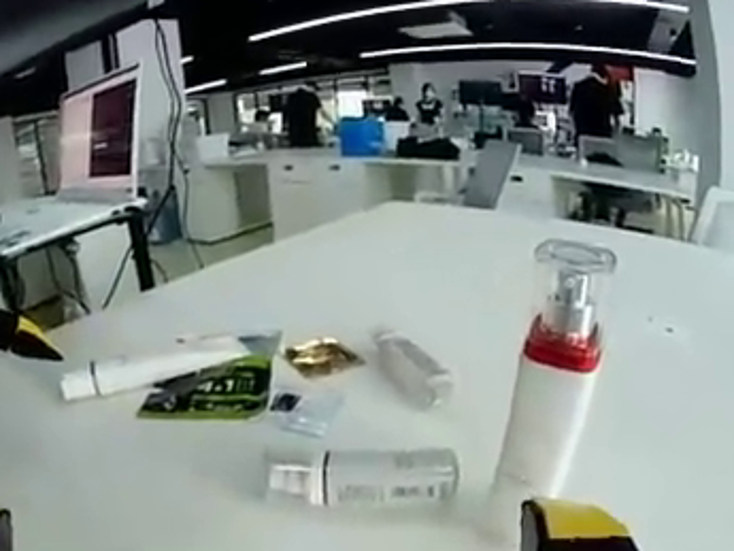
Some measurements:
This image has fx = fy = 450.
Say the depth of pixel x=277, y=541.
Roughly 22.9 cm.

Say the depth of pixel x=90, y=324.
Roughly 52.9 cm.

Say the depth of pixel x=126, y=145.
Roughly 66.2 cm.

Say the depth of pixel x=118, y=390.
Roughly 37.2 cm.

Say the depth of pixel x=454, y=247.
Roughly 82.0 cm.

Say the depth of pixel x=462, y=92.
Roughly 534.7 cm.

